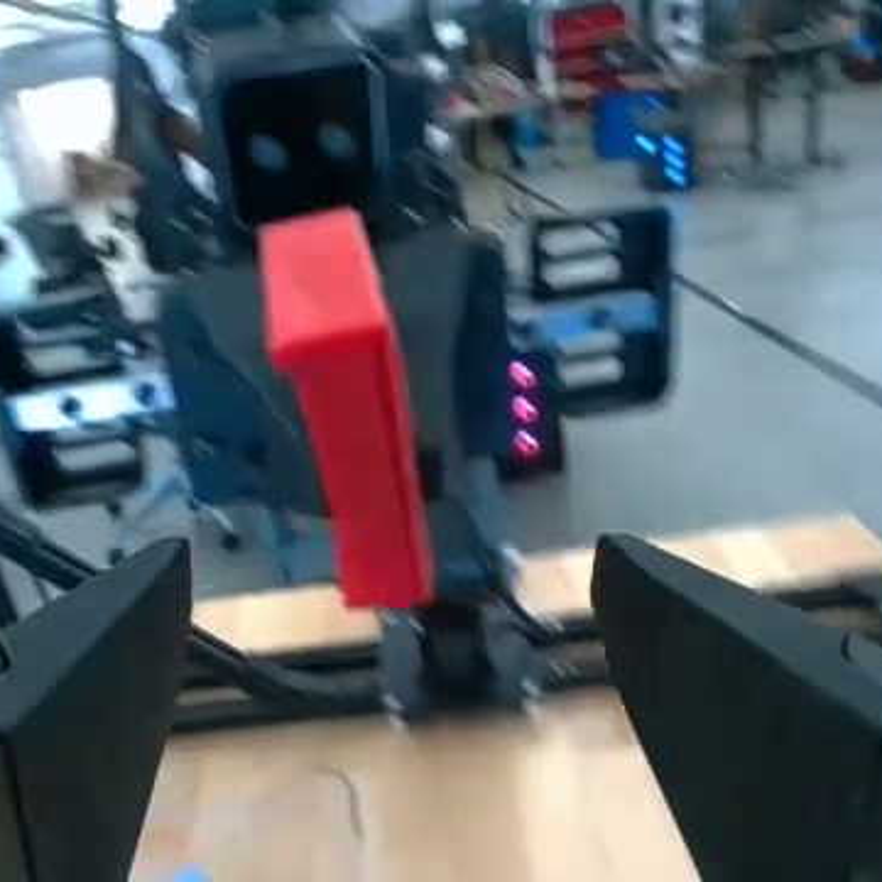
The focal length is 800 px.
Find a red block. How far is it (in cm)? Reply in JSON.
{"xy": [334, 344], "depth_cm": 11.3}
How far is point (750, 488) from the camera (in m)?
2.347
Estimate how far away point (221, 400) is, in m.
0.193
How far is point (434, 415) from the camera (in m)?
0.149
